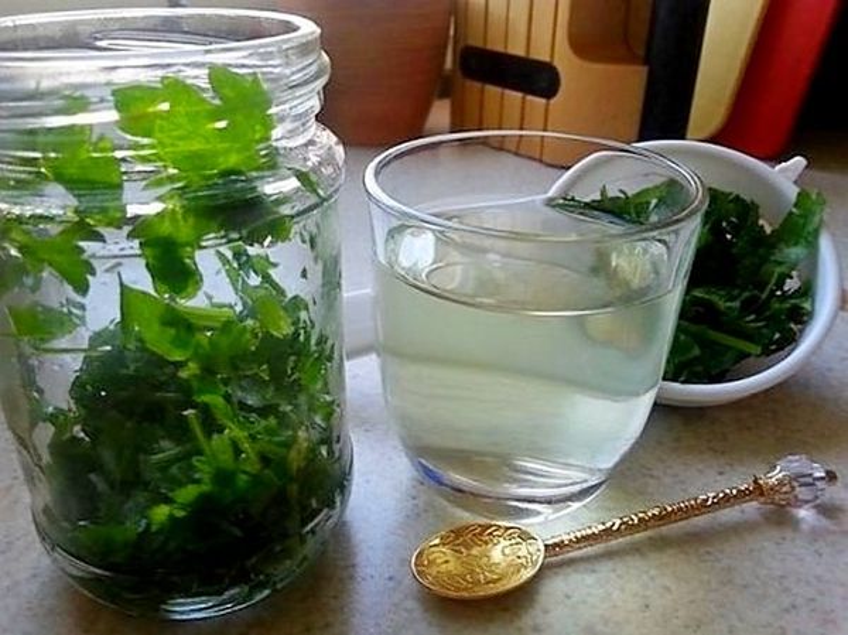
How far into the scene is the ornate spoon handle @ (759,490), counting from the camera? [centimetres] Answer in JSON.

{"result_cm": 40.9}

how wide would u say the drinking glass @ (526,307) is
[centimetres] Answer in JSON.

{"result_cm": 9.5}

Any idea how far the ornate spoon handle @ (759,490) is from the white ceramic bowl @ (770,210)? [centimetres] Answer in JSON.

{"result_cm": 11.2}

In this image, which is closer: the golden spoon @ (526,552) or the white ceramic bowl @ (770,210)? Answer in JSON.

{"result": "golden spoon"}

